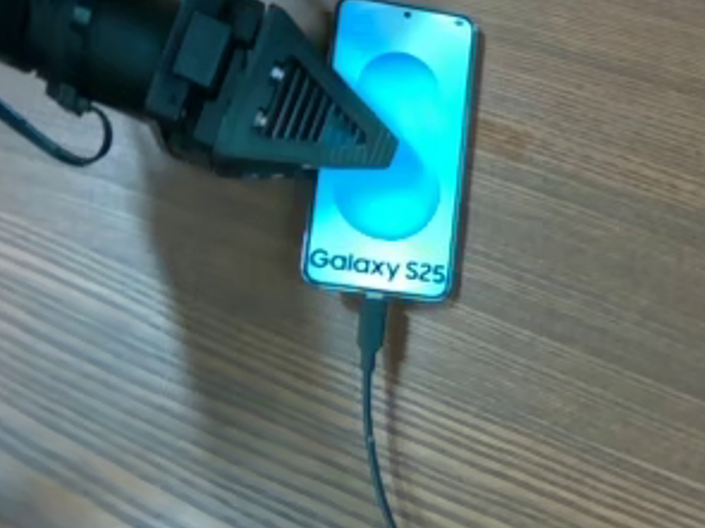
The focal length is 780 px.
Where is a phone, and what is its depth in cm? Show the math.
Location: (383, 225)
Opposite edges: (375, 292), (415, 8)
Apparent size = sqrt((415 - 375)**2 + (292 - 8)**2) = 287 px
Actual size ~ 14.3 cm
Distance from the camera = focal length * actual size / apparent size = 780 * 14.3 / 287 = 38.9 cm
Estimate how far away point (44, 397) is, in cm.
40.3
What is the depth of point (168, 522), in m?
0.381
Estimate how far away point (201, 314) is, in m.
0.394
